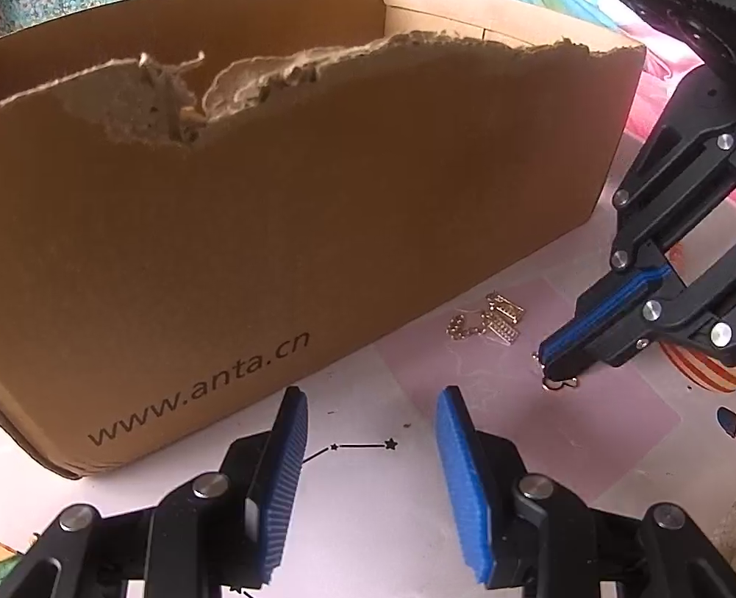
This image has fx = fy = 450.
Query: The spot at pixel <629, 514> — depth, in metres? A rough figure will do. Format: JSON
Result: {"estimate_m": 0.12}
Query: When you look at this picture and think about how far things are from the camera, which would you say is nearer, the spot at pixel <343, 528> or the spot at pixel <319, 394>? Format: JSON
Result: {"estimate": "spot at pixel <343, 528>"}
Query: Give the depth of the spot at pixel <139, 445> relative to the camera. [metres] A rough figure will do. Format: JSON
Result: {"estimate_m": 0.12}
Query: Which is farther away in this picture, the spot at pixel <181, 586> or the spot at pixel <227, 419>? Format: JSON
Result: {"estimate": "spot at pixel <227, 419>"}
Query: how far apart the spot at pixel <719, 387> and the spot at pixel <227, 419>
[metres] A rough figure will do. Format: JSON
Result: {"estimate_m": 0.21}
Query: From the spot at pixel <139, 445>, how far is the spot at pixel <343, 528>, in metres? A rough figure will do. Format: JSON
Result: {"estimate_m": 0.07}
Query: distance from camera to the spot at pixel <719, 387>, in metres? A rough figure will do. Format: JSON
Result: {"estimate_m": 0.16}
